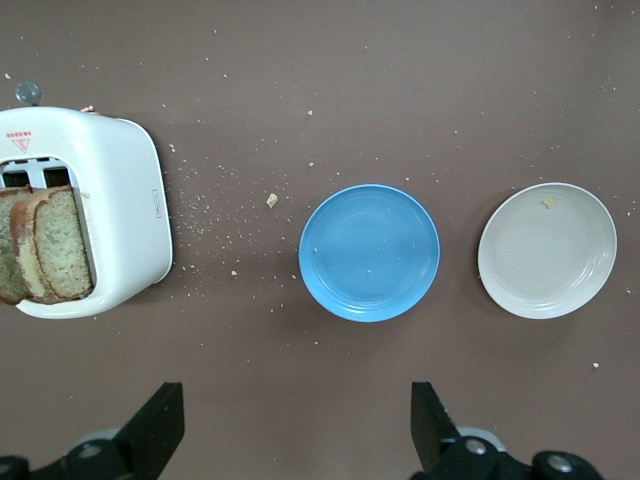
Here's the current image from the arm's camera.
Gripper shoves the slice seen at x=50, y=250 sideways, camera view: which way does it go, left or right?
Left.
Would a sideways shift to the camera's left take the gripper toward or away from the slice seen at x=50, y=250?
Toward.
